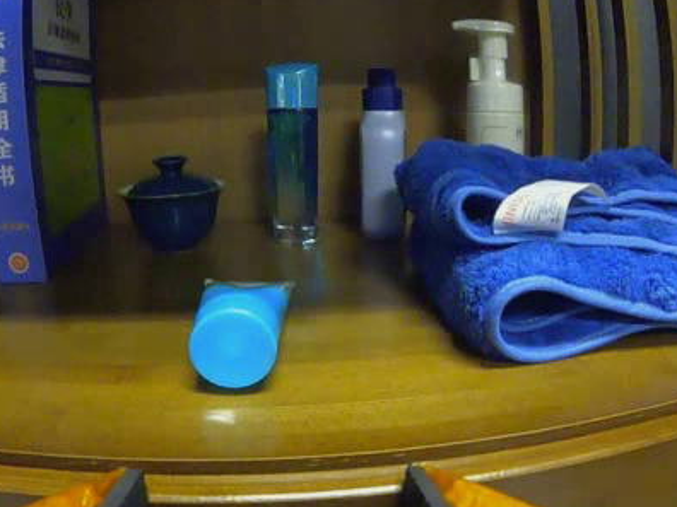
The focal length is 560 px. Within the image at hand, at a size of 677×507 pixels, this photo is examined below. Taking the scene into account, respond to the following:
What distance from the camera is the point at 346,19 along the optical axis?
44.3 cm

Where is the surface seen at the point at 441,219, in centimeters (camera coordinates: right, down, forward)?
(4.4, -1.6, 23.3)

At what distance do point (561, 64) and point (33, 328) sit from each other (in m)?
0.46

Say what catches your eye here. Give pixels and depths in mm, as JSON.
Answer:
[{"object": "lidded cup", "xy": [170, 203], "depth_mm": 357}, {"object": "folded blue towel", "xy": [587, 256], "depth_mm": 206}, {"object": "blue tube", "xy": [241, 332], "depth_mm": 185}, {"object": "counter", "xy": [24, 381], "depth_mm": 183}]

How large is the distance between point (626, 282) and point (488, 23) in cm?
26.7

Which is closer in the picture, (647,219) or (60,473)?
(60,473)

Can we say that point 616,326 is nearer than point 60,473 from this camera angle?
No

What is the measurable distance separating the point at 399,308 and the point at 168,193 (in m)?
0.18

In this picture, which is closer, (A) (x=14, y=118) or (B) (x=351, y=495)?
(B) (x=351, y=495)

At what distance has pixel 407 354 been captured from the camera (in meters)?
0.22

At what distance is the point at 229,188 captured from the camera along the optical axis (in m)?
0.47

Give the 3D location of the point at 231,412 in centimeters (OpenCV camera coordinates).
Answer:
(-3.3, 5.9, 17.1)

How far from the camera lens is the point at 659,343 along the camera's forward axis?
0.21m

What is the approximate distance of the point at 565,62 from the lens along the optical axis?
433mm

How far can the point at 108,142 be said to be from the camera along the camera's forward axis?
1.461 feet

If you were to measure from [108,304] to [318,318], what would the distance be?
11.1cm

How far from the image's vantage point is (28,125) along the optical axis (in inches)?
11.43

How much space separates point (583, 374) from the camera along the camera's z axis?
0.624 ft
